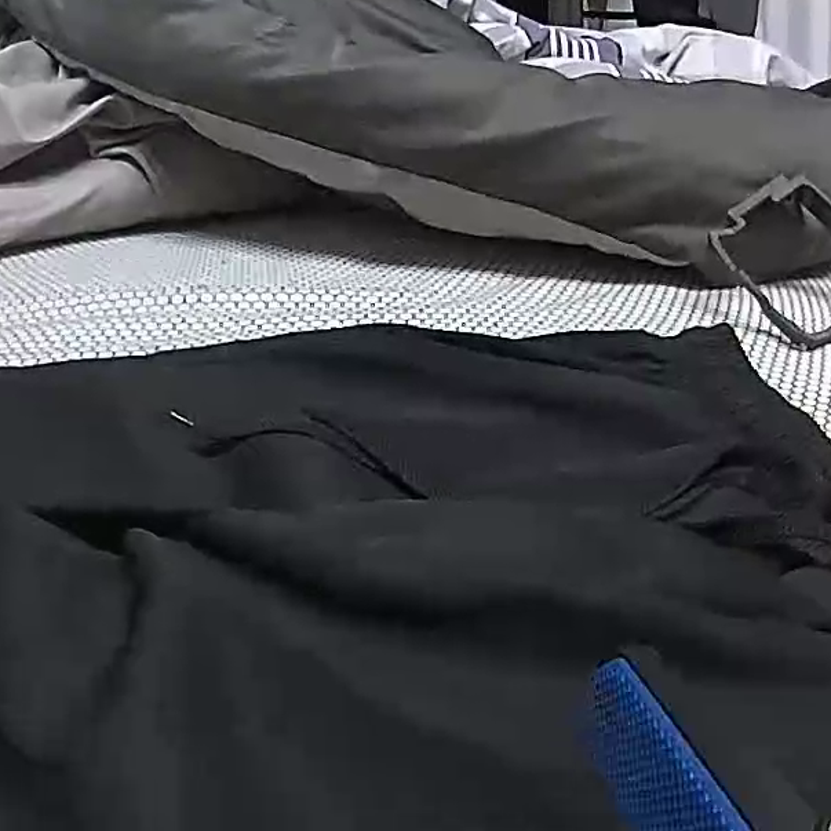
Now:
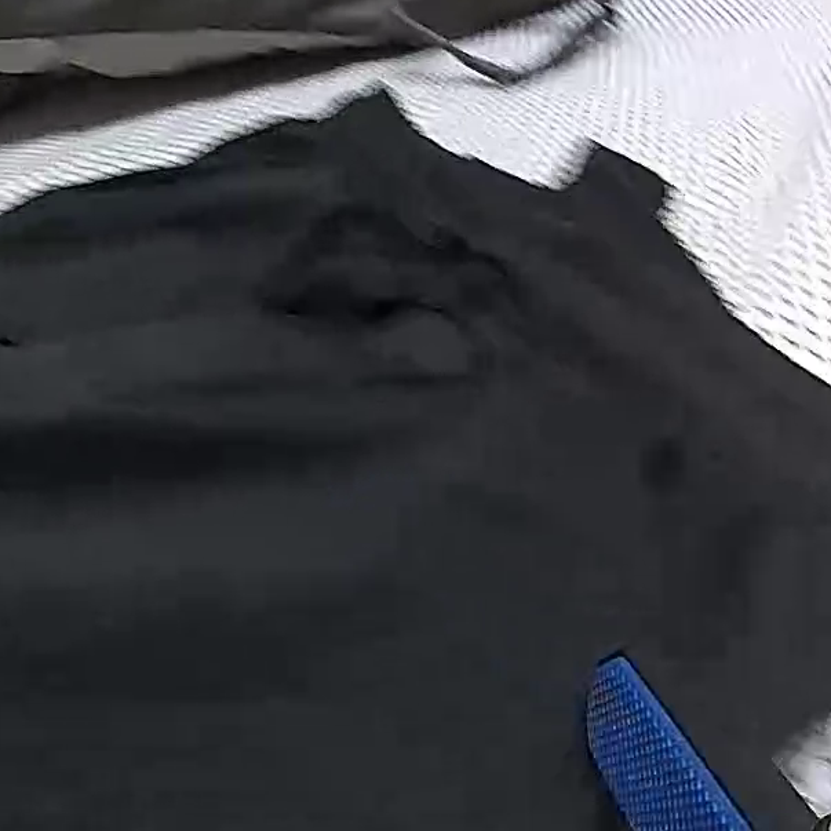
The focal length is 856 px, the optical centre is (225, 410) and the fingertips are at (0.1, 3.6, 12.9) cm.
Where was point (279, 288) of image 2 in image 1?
[681, 510]
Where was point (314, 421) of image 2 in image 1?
[736, 647]
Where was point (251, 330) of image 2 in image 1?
[666, 545]
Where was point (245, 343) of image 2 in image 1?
[665, 558]
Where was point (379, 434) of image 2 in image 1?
[791, 673]
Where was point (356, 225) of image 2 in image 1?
[748, 469]
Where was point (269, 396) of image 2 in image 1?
[689, 613]
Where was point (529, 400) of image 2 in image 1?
out of view
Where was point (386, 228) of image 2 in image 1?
[778, 480]
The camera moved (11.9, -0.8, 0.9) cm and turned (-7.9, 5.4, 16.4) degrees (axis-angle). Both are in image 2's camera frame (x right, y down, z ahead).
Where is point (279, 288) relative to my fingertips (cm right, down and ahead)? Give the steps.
In image 1: (681, 510)
Lens distortion: too large to triangulate
Depth by eye ≈ 27.3 cm
Right of the camera = (x - centre x) × depth / focal length = (279 - 225) × 27.3 / 856 = 1.7 cm
Down from the camera = (y - centre y) × depth / focal length = (288 - 410) × 27.3 / 856 = -3.9 cm
From the fingertips = (right, down, depth) - fingertips = (1.7, -3.9, 27.3) - (0.1, 3.6, 12.9) = (1.6, -7.5, 14.4) cm
If I closed now, would that point be between the fingertips? no
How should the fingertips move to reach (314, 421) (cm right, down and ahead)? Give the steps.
In image 1: (736, 647)
Lens distortion: too large to triangulate
Depth by eye ≈ 21.0 cm
Right of the camera = (x - centre x) × depth / focal length = (314 - 225) × 21.0 / 856 = 2.2 cm
Down from the camera = (y - centre y) × depth / focal length = (421 - 410) × 21.0 / 856 = 0.3 cm
From the fingertips = (right, down, depth) - fingertips = (2.2, 0.3, 21.0) - (0.1, 3.6, 12.9) = (2.1, -3.3, 8.1) cm
If I closed now, would that point be between the fingertips? no
